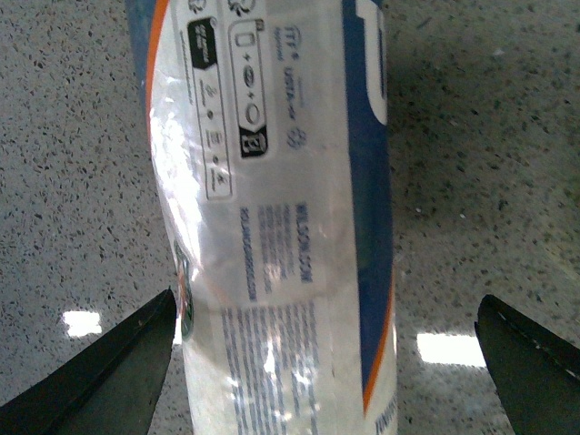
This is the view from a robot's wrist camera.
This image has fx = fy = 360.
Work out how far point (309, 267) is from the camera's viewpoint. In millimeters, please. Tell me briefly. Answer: Looks like 87 millimetres.
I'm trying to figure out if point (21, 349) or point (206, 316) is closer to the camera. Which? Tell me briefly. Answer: Point (206, 316) is closest.
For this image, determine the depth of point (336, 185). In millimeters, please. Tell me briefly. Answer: Around 86 millimetres.
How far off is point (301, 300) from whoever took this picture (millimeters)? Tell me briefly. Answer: 88 millimetres.
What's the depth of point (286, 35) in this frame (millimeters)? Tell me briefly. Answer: 77 millimetres from the camera.
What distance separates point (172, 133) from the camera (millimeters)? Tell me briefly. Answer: The camera is 87 millimetres from point (172, 133).
